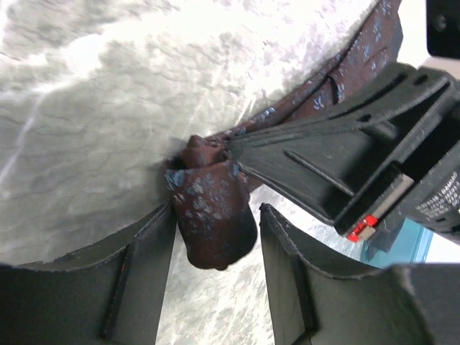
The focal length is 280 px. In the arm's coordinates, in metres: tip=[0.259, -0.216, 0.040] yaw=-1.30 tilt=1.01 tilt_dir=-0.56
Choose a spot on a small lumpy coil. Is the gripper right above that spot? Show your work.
Small lumpy coil: pixel (212, 215)
Spot straight below the gripper: (217, 207)
Offset right in the image ≈ -0.012 m
Offset up in the image ≈ 0.001 m
Image right, in the arm's axes = (cos(yaw), sin(yaw)) = (cos(-1.30), sin(-1.30)) = (0.267, -0.964)
Image up, in the arm's axes = (-sin(yaw), cos(yaw)) = (0.964, 0.267)
Move = offset right × image right + offset up × image up = -0.012 × (0.267, -0.964) + 0.001 × (0.964, 0.267) = (-0.002, 0.012) m
Target = tip + move = (0.259, -0.216) + (-0.002, 0.012) = (0.257, -0.204) m
Distance to move = √((-0.002)² + 0.012²) = 0.012 m
Lined up (within 0.02 m)? 0.012 < 0.02, so yes
